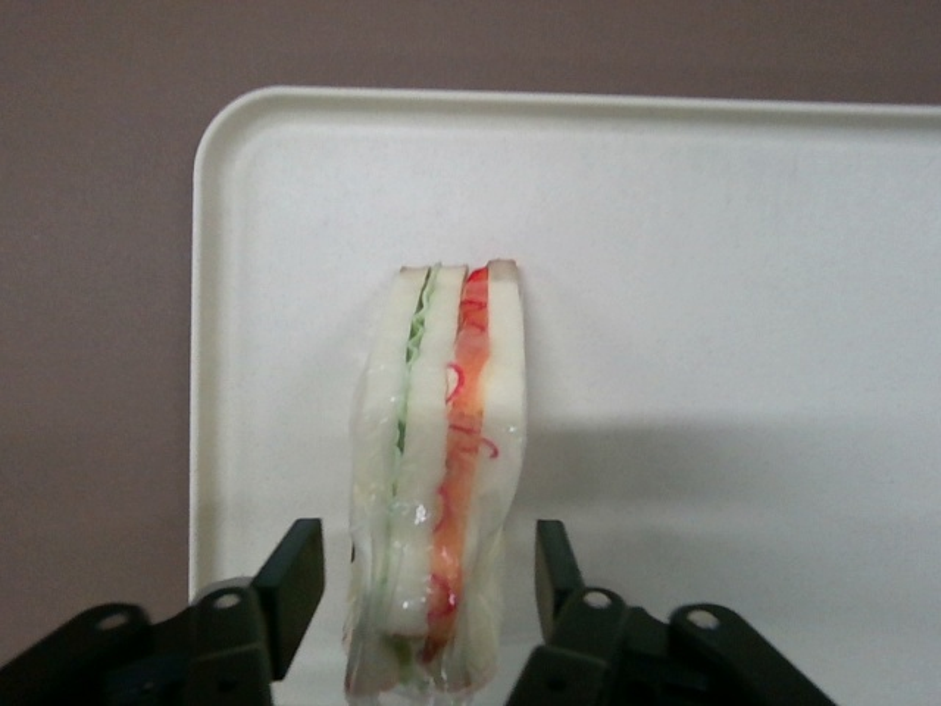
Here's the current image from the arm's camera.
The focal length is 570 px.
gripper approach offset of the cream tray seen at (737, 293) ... 7.3 centimetres
